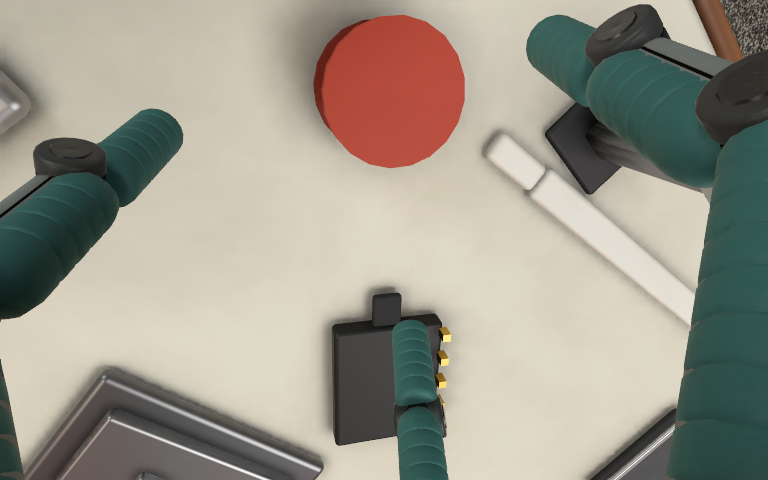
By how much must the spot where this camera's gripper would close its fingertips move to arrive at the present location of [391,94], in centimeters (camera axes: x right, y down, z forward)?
(0.7, -4.7, 4.4)

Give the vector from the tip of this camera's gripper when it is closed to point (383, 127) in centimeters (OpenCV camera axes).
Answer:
(0.4, -3.3, 4.9)

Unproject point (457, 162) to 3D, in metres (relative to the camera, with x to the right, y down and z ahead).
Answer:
(0.043, -0.045, 0.274)

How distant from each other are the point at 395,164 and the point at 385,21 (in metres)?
0.062

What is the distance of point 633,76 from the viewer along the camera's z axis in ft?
0.285

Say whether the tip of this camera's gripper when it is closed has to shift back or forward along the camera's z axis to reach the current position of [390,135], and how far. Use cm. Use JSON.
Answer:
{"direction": "forward", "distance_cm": 5.1}

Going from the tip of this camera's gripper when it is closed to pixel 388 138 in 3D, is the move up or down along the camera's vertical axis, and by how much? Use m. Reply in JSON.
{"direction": "up", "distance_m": 0.029}

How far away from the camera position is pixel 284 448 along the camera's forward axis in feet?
1.031

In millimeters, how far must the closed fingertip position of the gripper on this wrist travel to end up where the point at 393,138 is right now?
60

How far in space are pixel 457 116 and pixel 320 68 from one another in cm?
7.1

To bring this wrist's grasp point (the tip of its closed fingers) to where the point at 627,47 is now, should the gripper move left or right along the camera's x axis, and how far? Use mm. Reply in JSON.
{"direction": "right", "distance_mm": 53}

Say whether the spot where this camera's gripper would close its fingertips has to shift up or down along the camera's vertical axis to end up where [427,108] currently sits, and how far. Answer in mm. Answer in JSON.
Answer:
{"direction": "up", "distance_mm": 42}

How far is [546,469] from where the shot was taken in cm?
40.0

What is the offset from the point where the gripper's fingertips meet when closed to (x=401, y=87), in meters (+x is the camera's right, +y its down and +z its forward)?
(0.012, -0.050, 0.044)

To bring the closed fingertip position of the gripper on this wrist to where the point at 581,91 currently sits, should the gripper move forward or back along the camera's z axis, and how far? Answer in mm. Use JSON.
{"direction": "back", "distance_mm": 56}

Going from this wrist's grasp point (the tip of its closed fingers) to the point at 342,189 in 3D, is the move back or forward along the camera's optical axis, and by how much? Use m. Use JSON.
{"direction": "forward", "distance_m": 0.097}

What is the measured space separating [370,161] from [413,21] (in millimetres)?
63

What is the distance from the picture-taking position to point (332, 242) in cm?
27.4

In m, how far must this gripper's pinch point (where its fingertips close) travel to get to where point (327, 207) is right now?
0.103

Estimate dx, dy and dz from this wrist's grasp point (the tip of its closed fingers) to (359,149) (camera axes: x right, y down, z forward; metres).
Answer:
(-0.007, -0.023, 0.050)
